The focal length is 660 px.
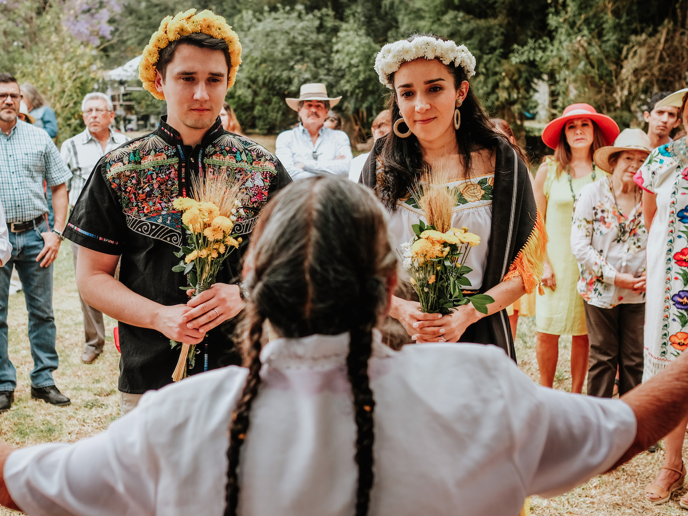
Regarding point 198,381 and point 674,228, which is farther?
point 674,228

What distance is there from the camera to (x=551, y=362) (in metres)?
5.40

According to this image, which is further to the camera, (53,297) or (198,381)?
(53,297)

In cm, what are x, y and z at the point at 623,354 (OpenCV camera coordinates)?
(207, 71, 502)

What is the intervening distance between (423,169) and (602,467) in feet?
5.87

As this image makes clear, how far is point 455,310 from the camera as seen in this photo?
8.65 feet

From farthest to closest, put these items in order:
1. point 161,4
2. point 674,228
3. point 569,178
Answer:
point 161,4
point 569,178
point 674,228

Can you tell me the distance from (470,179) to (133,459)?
2.04 metres

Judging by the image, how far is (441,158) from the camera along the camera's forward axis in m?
2.96

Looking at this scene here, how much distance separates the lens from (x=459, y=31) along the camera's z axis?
59.1 feet

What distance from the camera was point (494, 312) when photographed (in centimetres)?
272

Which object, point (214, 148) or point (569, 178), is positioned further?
point (569, 178)

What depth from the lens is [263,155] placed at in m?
2.73

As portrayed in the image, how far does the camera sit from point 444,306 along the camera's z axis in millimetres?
2577

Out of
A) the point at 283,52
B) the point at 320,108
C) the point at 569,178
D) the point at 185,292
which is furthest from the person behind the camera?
the point at 283,52

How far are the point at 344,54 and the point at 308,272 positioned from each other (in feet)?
68.2

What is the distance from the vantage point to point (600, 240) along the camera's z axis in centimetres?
498

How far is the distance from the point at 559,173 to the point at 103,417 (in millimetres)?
4199

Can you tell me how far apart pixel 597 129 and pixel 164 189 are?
404 centimetres

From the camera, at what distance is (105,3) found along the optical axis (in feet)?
74.8

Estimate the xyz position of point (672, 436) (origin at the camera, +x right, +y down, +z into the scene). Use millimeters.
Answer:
(2002, 1092, 4152)

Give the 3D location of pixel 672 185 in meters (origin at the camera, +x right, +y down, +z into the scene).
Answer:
(1.97, -0.44, 4.07)

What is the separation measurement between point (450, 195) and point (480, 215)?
0.17m
